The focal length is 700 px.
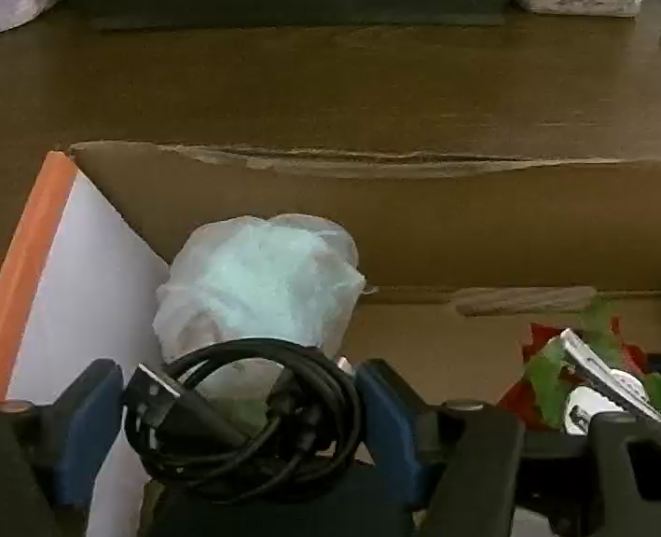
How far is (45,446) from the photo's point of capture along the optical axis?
99 mm

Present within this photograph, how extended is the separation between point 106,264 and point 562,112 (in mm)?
260

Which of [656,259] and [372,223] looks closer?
[372,223]

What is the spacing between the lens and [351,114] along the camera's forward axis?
347 millimetres

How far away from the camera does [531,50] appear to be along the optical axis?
1.298 feet

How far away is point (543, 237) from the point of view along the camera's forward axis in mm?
237

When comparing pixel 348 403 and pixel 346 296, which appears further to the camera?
pixel 346 296

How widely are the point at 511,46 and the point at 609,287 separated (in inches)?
7.68

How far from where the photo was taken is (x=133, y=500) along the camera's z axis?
19.0 cm

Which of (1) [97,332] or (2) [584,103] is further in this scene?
(2) [584,103]

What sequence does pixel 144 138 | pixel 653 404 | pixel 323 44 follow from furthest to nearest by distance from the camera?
pixel 323 44
pixel 144 138
pixel 653 404

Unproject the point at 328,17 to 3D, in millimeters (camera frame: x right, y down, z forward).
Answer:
(1, -149, 398)

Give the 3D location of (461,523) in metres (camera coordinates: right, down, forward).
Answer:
(0.015, 0.029, 0.074)

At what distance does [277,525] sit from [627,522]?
0.12 metres

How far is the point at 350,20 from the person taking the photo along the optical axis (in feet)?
1.31

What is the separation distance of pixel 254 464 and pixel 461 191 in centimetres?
11.8

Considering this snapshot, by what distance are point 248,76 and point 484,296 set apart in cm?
18.7

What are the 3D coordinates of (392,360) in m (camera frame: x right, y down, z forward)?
(0.022, 0.032, 0.244)

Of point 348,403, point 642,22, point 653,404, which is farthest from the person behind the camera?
point 642,22

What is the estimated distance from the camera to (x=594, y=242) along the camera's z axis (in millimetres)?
240

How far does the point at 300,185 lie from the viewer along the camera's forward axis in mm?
215

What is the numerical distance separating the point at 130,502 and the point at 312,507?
0.05 metres

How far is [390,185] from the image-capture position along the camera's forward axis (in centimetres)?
21.7
